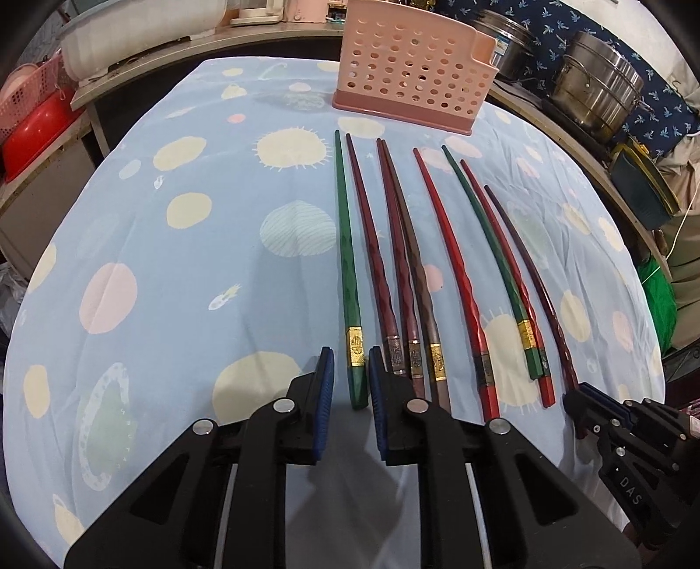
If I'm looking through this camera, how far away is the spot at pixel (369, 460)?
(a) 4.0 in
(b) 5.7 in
(a) 4.0 in
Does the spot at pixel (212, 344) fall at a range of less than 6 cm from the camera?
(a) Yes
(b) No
(b) No
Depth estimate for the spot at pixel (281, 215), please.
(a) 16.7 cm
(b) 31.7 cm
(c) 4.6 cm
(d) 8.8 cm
(a) 16.7 cm
